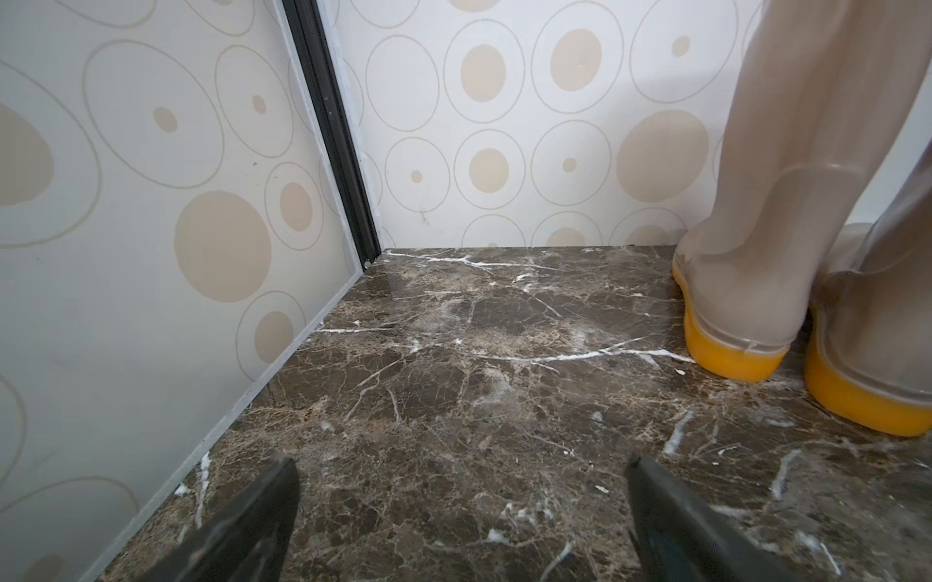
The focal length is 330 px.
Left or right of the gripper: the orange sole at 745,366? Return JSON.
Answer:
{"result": "right"}
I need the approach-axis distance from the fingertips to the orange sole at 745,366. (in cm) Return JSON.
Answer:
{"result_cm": 12.4}
